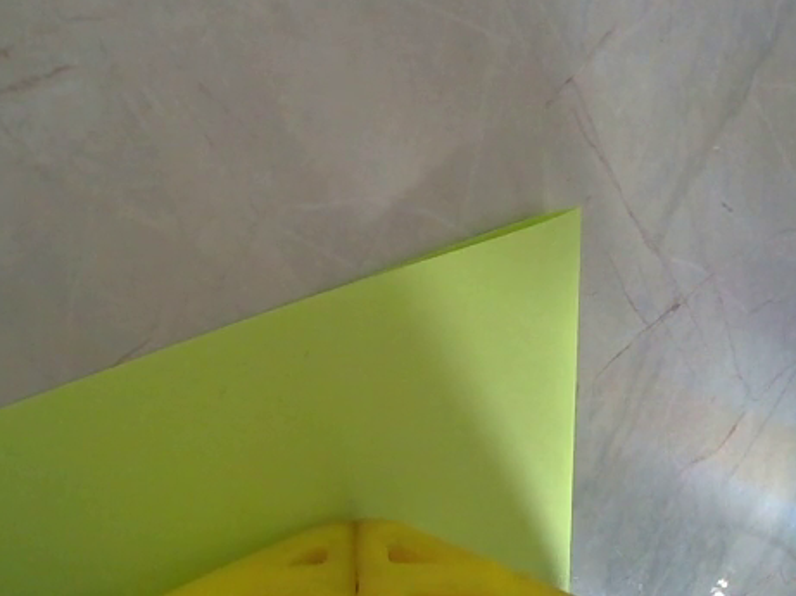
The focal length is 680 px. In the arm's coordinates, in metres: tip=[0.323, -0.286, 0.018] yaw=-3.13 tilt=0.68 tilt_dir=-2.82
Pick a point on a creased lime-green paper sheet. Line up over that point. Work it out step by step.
Creased lime-green paper sheet: at (403, 394)
Where the gripper would land: (349, 553)
Gap right in the picture ≈ 0.009 m
Gap up in the picture ≈ 0.022 m
Picture right, in the arm's axes = (cos(yaw), sin(yaw)) = (cos(-3.13), sin(-3.13)) = (-1.000, -0.012)
Picture up, in the arm's axes = (-sin(yaw), cos(yaw)) = (0.012, -1.000)
Move = gap right × picture right + gap up × picture up = 0.009 × (-1.000, -0.012) + 0.022 × (0.012, -1.000) = (-0.009, -0.022) m
Target = tip + move = (0.323, -0.286) + (-0.009, -0.022) = (0.314, -0.308) m
Distance to move = √((-0.009)² + (-0.022)²) = 0.024 m
Lined up before moving (within 0.02 m)? 0.024 ≥ 0.02, so no
